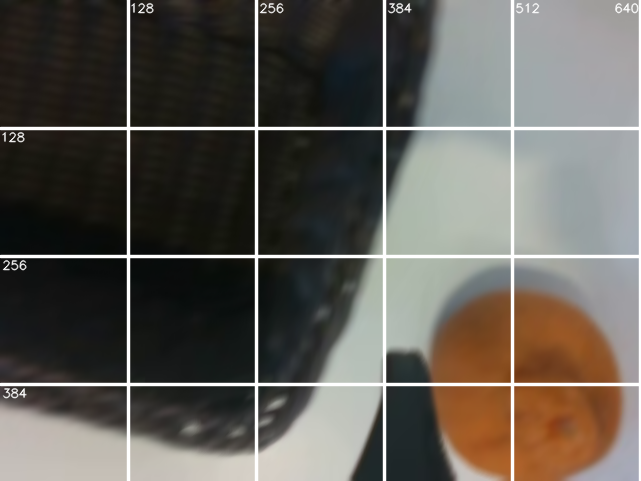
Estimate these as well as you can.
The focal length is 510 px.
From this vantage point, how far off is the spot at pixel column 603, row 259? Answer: 0.236 meters.
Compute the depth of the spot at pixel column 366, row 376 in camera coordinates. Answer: 0.245 meters.
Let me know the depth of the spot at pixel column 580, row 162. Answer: 0.239 meters.
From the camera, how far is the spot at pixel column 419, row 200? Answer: 0.250 meters.
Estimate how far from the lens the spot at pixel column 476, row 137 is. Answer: 0.249 meters.
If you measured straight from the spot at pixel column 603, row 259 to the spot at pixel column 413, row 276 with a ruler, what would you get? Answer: 0.085 meters.
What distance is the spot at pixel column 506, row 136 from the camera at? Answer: 0.247 meters.
